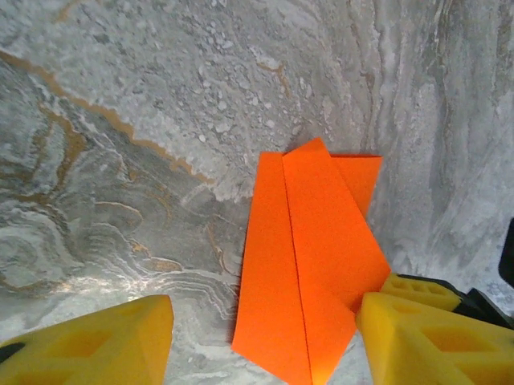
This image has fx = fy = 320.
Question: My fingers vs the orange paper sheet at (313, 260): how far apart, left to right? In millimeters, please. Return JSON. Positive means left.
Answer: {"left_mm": -26}

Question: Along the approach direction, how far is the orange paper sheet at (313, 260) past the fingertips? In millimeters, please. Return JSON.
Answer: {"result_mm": 68}

